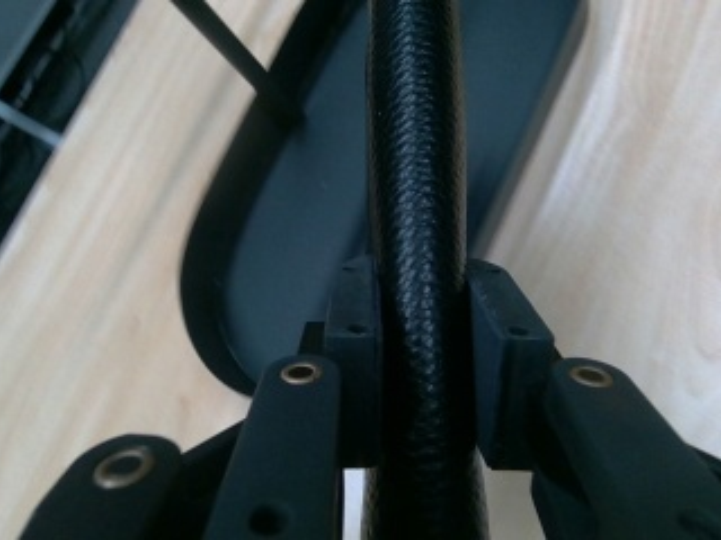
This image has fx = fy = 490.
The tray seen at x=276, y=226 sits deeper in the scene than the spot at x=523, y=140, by 5.2 centimeters.
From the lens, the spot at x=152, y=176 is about 34.4 centimeters away.
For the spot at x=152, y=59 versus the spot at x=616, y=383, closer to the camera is the spot at x=616, y=383.
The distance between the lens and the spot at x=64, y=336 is 33.3 centimeters.
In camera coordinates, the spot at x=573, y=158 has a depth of 22.4 centimeters.
